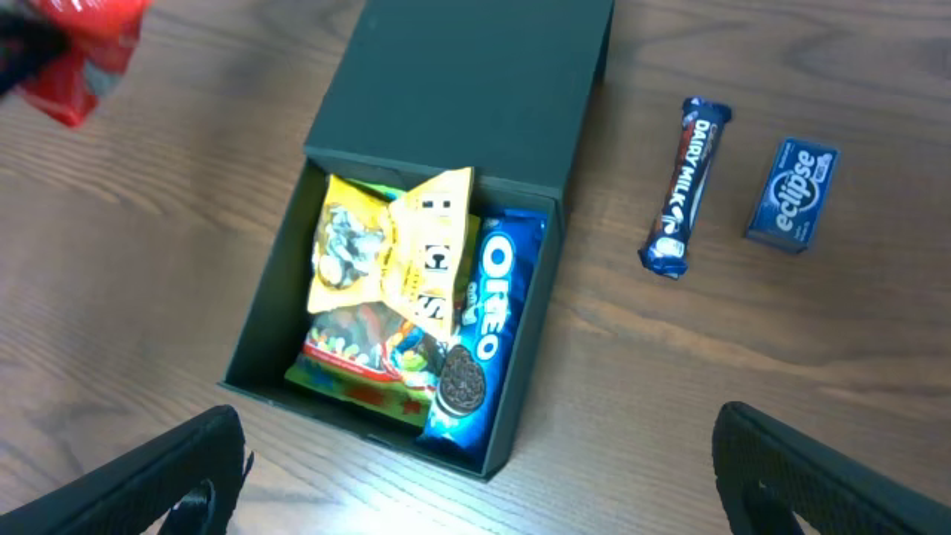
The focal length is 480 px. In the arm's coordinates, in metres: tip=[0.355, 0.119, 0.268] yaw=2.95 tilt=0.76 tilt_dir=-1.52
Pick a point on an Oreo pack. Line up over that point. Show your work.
Oreo pack: at (456, 430)
Going straight down, the gripper lands at: (556, 422)
Offset right in the picture ≈ -0.060 m
Offset up in the picture ≈ -0.005 m
Picture right, in the arm's axes = (cos(yaw), sin(yaw)) = (cos(2.95), sin(2.95)) = (-0.982, 0.190)
Picture up, in the arm's axes = (-sin(yaw), cos(yaw)) = (-0.190, -0.982)
Move = offset right × picture right + offset up × picture up = -0.060 × (-0.982, 0.190) + (-0.005) × (-0.190, -0.982) = (0.060, -0.006) m
Goal = tip + move = (0.355, 0.119) + (0.060, -0.006) = (0.415, 0.113) m
Distance to move = √(0.060² + (-0.006)²) = 0.060 m
Already lined up (within 0.02 m)? 0.060 ≥ 0.02, so no
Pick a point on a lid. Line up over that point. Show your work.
Lid: at (467, 73)
Going straight down, the gripper lands at: (556, 422)
Offset right in the picture ≈ -0.050 m
Offset up in the picture ≈ 0.245 m
Picture right, in the arm's axes = (cos(yaw), sin(yaw)) = (cos(2.95), sin(2.95)) = (-0.982, 0.190)
Picture up, in the arm's axes = (-sin(yaw), cos(yaw)) = (-0.190, -0.982)
Move = offset right × picture right + offset up × picture up = -0.050 × (-0.982, 0.190) + 0.245 × (-0.190, -0.982) = (0.003, -0.250) m
Goal = tip + move = (0.355, 0.119) + (0.003, -0.250) = (0.358, -0.131) m
Distance to move = √(0.003² + (-0.250)²) = 0.250 m
Already lined up (within 0.02 m)? 0.250 ≥ 0.02, so no
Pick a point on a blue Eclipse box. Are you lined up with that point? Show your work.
Blue Eclipse box: at (783, 222)
Going straight down, the gripper lands at: (556, 422)
Offset right in the picture ≈ 0.165 m
Offset up in the picture ≈ 0.134 m
Picture right, in the arm's axes = (cos(yaw), sin(yaw)) = (cos(2.95), sin(2.95)) = (-0.982, 0.190)
Picture up, in the arm's axes = (-sin(yaw), cos(yaw)) = (-0.190, -0.982)
Move = offset right × picture right + offset up × picture up = 0.165 × (-0.982, 0.190) + 0.134 × (-0.190, -0.982) = (-0.187, -0.100) m
Goal = tip + move = (0.355, 0.119) + (-0.187, -0.100) = (0.168, 0.019) m
Distance to move = √((-0.187)² + (-0.100)²) = 0.212 m
Lined up (within 0.02 m)? 0.212 ≥ 0.02, so no
